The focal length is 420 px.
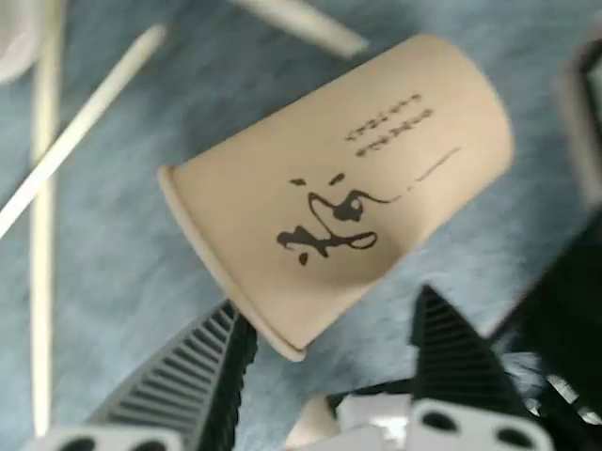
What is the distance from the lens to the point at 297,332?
0.382 ft

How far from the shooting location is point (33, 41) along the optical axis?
152mm

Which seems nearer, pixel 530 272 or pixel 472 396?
pixel 472 396

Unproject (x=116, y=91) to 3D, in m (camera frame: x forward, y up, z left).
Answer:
(0.161, 0.052, 0.069)

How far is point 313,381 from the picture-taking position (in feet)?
0.686

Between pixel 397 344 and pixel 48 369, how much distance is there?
0.561 ft

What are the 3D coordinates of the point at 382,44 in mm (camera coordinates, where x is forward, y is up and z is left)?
(152, 66, -29)

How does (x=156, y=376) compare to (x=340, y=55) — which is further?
(x=340, y=55)

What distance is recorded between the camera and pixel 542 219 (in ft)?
0.599

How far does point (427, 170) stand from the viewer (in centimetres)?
13.1

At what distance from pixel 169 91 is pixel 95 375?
142 millimetres

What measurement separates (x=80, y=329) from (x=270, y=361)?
0.297 feet

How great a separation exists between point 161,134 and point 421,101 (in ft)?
0.320

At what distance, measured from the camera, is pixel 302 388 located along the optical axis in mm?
211

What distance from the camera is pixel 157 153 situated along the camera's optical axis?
0.168 m

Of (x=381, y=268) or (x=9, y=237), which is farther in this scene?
(x=9, y=237)

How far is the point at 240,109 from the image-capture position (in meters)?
0.159

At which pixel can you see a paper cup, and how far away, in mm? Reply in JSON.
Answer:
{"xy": [339, 201], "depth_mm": 121}
